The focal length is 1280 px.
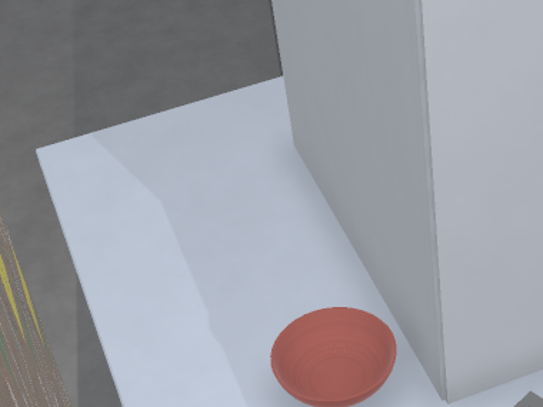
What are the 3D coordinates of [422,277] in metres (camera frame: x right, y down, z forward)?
(0.147, 0.073, 1.249)

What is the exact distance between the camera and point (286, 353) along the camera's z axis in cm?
137.1

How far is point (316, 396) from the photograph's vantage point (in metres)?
1.35

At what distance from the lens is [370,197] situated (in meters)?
1.35

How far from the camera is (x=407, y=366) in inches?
53.77

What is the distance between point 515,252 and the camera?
47.72 inches

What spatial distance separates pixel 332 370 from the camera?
1371mm

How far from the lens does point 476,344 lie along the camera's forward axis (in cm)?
127.6

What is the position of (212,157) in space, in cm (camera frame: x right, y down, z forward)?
(-7.7, -5.9, 168.3)

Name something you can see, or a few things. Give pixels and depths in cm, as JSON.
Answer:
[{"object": "bowl", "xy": [333, 357], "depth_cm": 138.4}]

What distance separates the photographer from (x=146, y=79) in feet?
9.72
